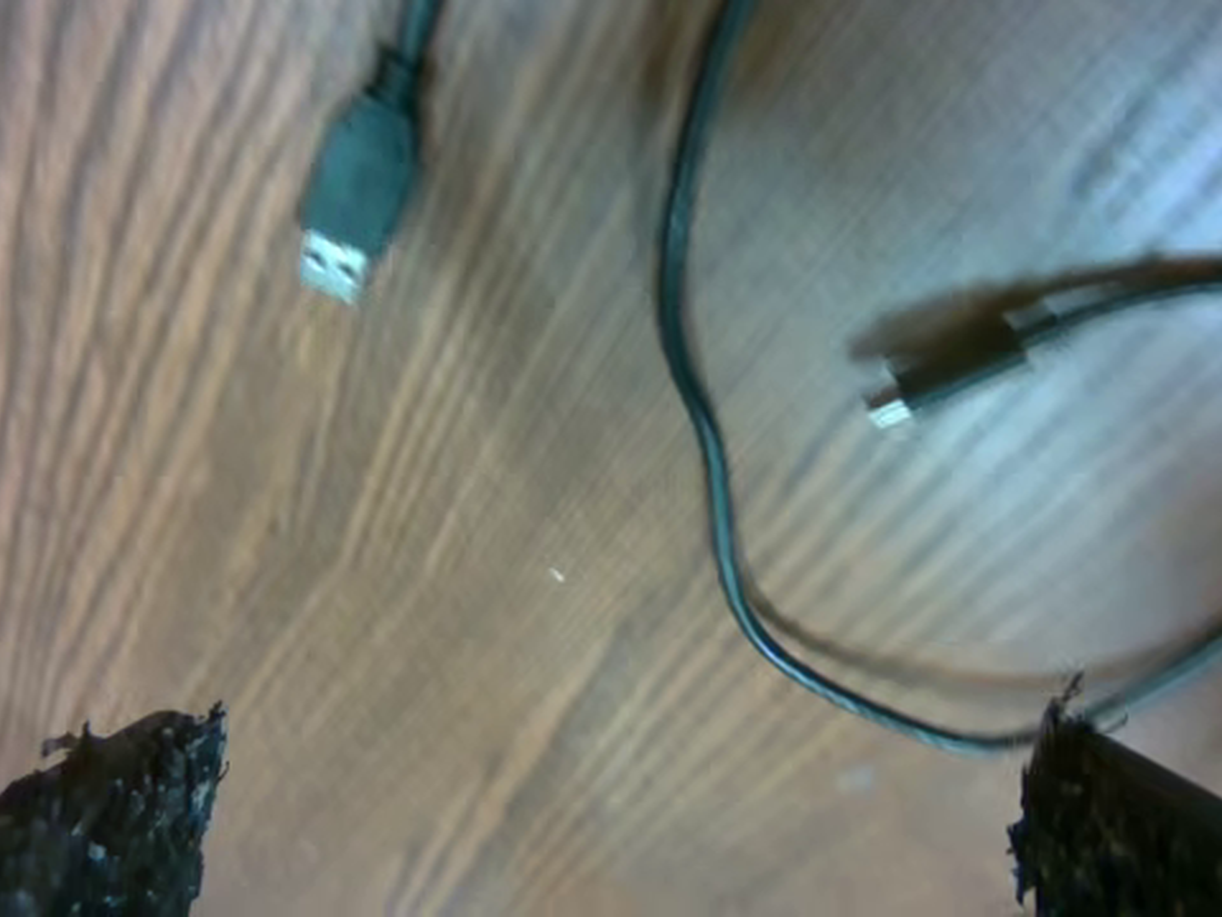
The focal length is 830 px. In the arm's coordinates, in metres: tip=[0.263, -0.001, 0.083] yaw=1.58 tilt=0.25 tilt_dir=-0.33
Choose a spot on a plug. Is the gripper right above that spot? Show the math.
Plug: pixel (367, 169)
Where the gripper would land: (670, 354)
Gap right in the picture ≈ -0.054 m
Gap up in the picture ≈ 0.036 m
Picture right, in the arm's axes = (cos(yaw), sin(yaw)) = (cos(1.58), sin(1.58)) = (-0.009, 1.000)
Picture up, in the arm's axes = (-sin(yaw), cos(yaw)) = (-1.000, -0.009)
Move = gap right · picture right + gap up · picture up = -0.054 · (-0.009, 1.000) + 0.036 · (-1.000, -0.009) = (-0.036, -0.054) m
New position = tip + move = (0.263, -0.001) + (-0.036, -0.054) = (0.227, -0.055) m
Distance to move = √((-0.036)² + (-0.054)²) = 0.065 m
Lined up (within 0.02 m)? 0.065 ≥ 0.02, so no
